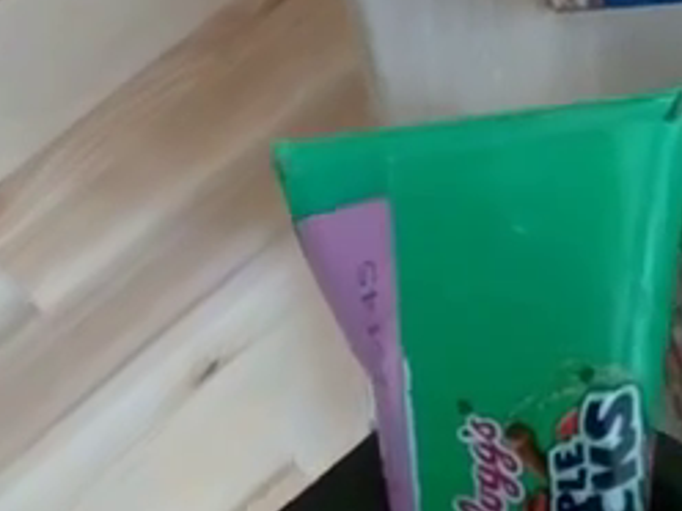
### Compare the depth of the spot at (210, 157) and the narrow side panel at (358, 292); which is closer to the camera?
the narrow side panel at (358, 292)

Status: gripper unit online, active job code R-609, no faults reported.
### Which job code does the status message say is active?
Job code R-609

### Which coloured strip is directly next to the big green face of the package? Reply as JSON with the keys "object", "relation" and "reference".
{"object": "purple strip", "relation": "next to", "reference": "green face of the package"}

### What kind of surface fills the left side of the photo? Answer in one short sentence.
It is a light surface with a wood-plank look.

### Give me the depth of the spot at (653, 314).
7.4 cm

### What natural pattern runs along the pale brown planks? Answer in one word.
Grain

